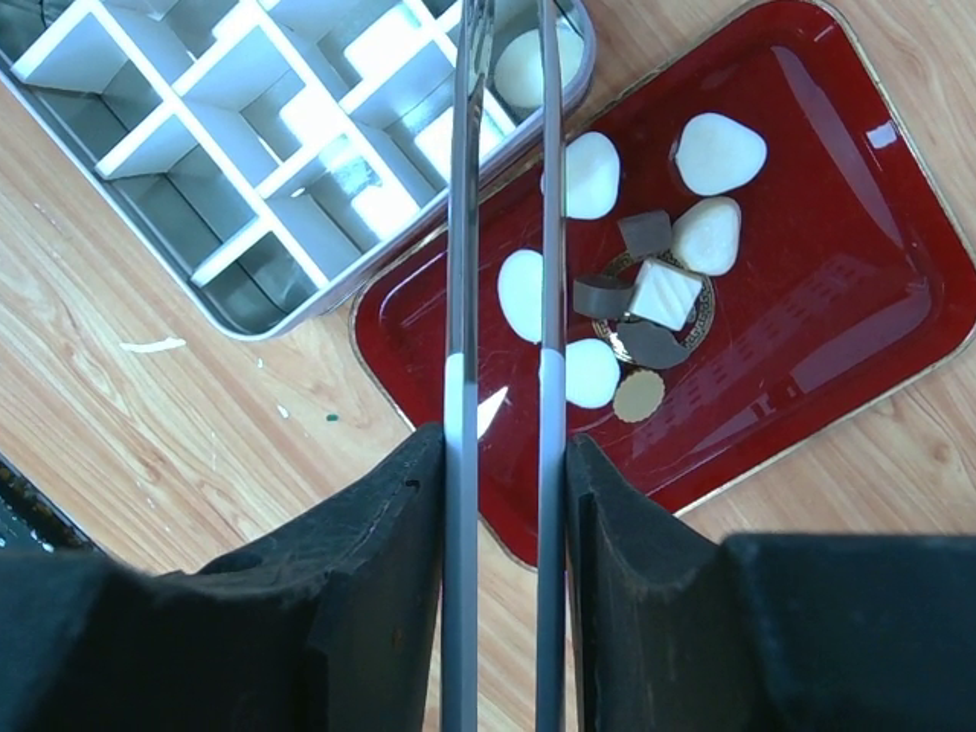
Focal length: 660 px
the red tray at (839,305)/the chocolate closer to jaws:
chocolate
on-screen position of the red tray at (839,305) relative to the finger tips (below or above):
above
